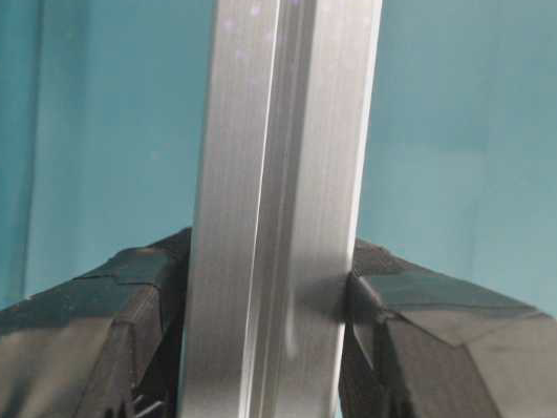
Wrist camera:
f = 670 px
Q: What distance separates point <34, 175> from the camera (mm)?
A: About 472 mm.
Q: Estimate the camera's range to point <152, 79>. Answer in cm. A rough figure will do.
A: Maybe 48 cm.
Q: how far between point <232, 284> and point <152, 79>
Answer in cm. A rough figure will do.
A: approx 39 cm
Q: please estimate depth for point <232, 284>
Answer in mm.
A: It's 119 mm away.
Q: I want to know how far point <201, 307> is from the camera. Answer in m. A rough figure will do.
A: Roughly 0.12 m.
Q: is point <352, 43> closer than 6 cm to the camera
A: no
